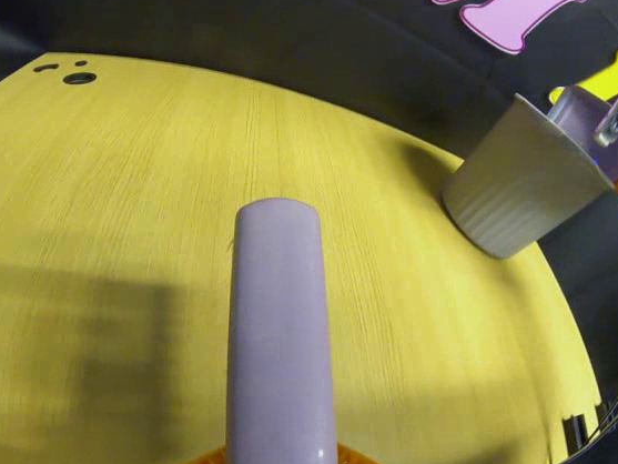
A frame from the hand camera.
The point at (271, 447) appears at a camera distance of 9 cm.
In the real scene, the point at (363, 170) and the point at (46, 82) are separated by 54 cm, point to point.
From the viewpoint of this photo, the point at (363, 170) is 53 cm away.
